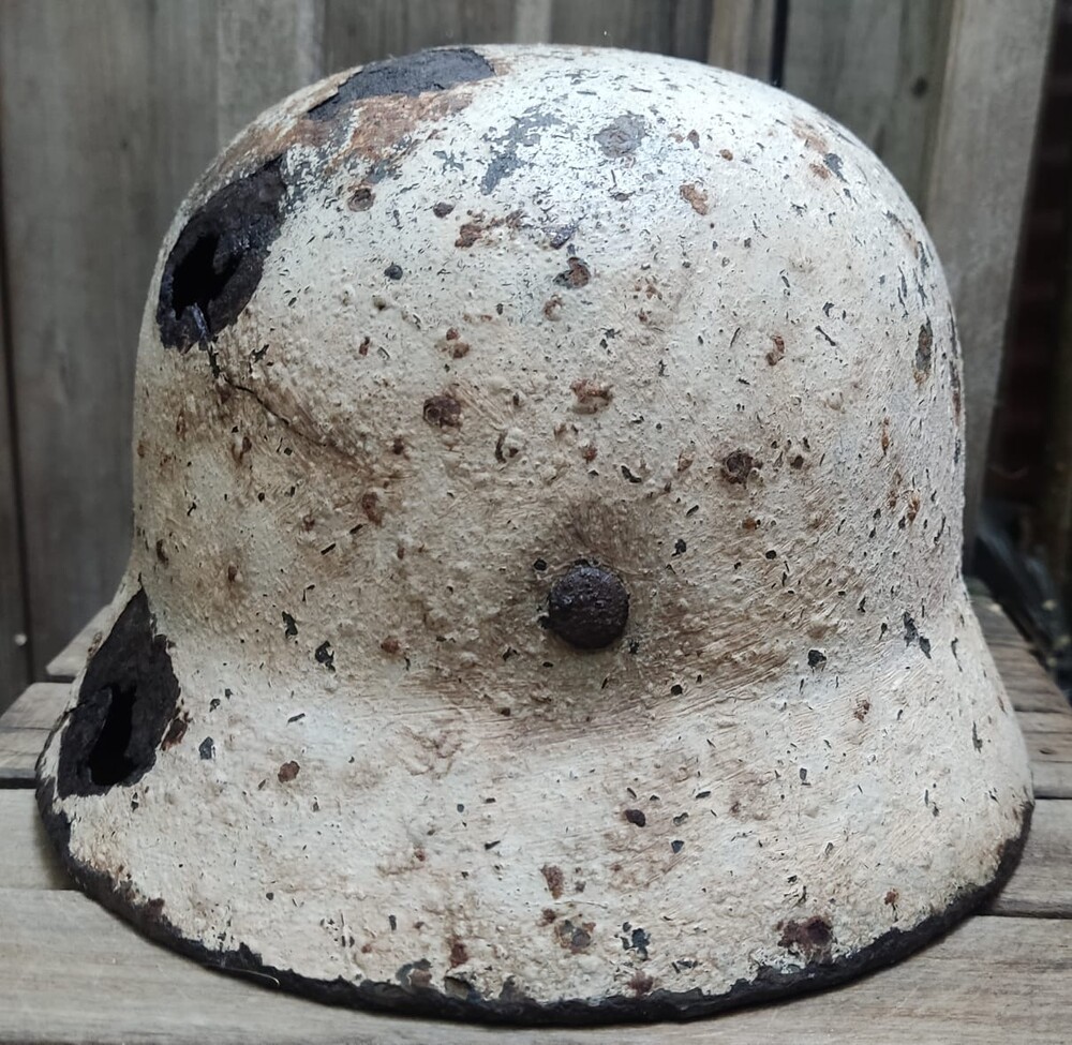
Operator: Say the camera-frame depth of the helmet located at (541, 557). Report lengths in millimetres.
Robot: Around 346 mm
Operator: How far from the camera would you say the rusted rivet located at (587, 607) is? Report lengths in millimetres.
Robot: Around 345 mm
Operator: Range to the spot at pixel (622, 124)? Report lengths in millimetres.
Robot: Around 352 mm
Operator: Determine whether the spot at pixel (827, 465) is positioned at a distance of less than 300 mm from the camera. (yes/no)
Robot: No
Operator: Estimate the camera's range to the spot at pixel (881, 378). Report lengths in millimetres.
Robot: Around 360 mm
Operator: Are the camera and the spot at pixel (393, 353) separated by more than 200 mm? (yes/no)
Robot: Yes
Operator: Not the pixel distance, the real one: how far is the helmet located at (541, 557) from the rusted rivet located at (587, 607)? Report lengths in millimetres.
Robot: Around 14 mm
